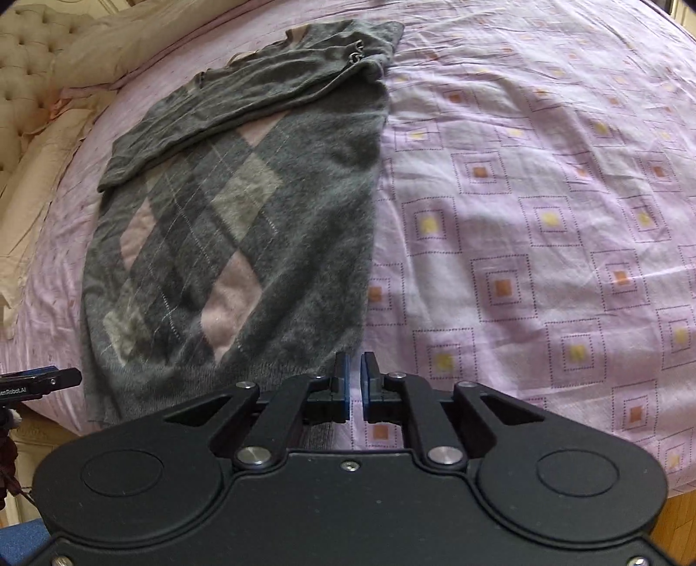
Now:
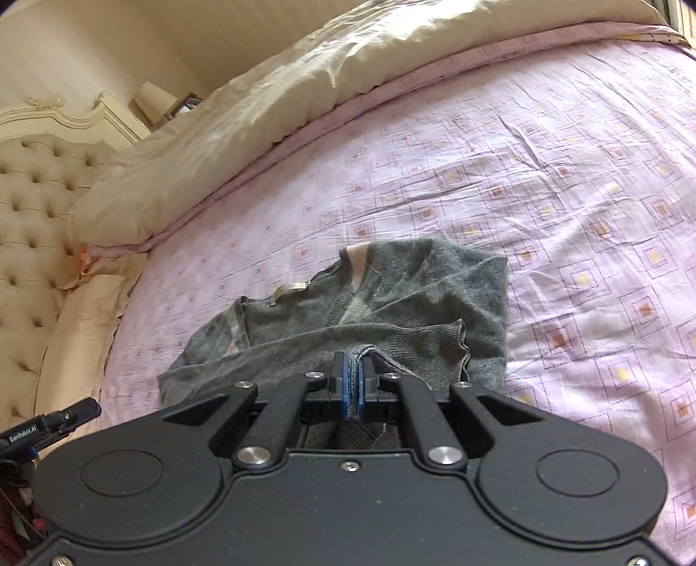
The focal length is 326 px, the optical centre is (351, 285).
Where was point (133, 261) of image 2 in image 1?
[102, 98]
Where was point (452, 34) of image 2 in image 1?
out of view
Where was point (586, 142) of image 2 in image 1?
out of view
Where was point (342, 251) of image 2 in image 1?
[288, 30]
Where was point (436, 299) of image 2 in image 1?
[347, 36]
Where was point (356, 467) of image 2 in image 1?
on the gripper
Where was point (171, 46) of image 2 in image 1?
out of view
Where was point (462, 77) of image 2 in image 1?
out of view
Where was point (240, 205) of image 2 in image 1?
[211, 36]
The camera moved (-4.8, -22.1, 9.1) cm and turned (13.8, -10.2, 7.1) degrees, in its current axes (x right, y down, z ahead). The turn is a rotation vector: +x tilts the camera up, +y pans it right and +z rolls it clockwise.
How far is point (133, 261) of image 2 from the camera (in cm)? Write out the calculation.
Same point in image 1: (102, 98)
Lens distortion: too large to triangulate
Estimated depth ≈ 76.2 cm
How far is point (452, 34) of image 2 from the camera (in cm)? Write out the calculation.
Same point in image 1: out of view, so can't triangulate
Estimated depth ≈ 43.1 cm
